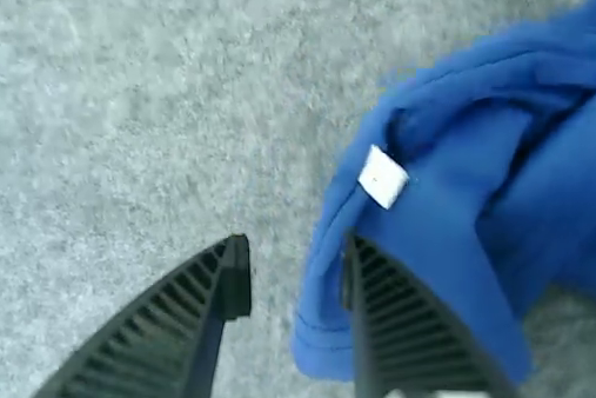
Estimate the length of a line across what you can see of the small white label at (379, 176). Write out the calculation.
True size ≈ 1.2 cm
Edge pixels: (365, 164), (399, 193)
Apparent size = √((399 - 365)² + (193 - 164)²) = 45 px
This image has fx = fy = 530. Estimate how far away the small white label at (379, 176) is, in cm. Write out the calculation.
Distance = focal length × true size / apparent size = 530 × 1.2 / 45 = 14.1 cm
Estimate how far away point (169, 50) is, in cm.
20.8
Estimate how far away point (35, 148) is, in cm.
21.0
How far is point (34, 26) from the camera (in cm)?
21.6
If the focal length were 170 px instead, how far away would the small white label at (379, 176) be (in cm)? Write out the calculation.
Distance = focal length × true size / apparent size = 170 × 1.2 / 45 = 4.5 cm
